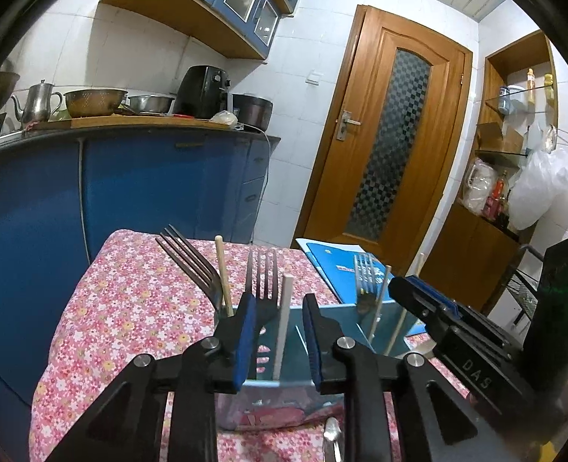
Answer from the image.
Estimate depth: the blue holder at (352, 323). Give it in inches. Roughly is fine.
It's roughly 8 inches from the lens.
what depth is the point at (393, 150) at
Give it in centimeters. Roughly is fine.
Close to 123 centimeters.
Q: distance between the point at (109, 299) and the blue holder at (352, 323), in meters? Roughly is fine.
I get 0.29 meters.
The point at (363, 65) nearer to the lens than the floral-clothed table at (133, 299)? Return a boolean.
false
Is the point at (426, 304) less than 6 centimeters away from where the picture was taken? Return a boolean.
false
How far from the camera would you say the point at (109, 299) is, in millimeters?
The point at (109, 299) sits about 225 millimeters away.
